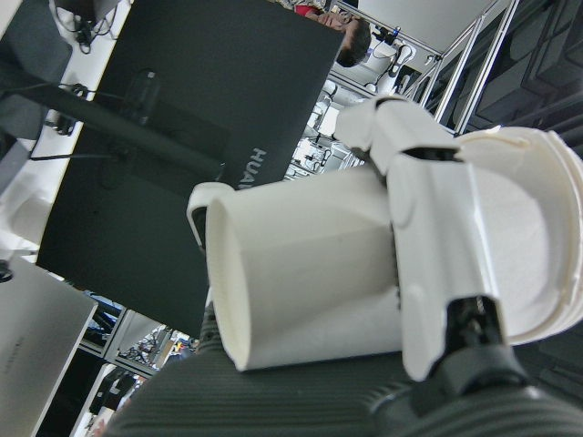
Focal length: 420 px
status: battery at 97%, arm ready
**which is nearer, the point at (56, 95) or the point at (58, 244)**
The point at (56, 95)

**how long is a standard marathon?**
A marathon is about 42.2 km long.

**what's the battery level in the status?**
97%

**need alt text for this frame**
Tilted wrist-camera view of a white gripper at white cups in a busy workspace.

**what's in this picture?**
A white robotic gripper is up close to white cups, with the back of a dark monitor and a cluttered lab or workshop behind, all seen at a tilt.

**Does the point at (254, 159) or the point at (522, 186) sit farther from the camera?**
The point at (254, 159)

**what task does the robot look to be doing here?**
It seems to be grasping or handling white cups with its gripper.

**Camera-to-point at (381, 106) range?**
11.4 centimetres

**Is the white cup located at (300, 272) less than 6 centimetres out from the lens? Write 1 for yes and 0 for no.**
0

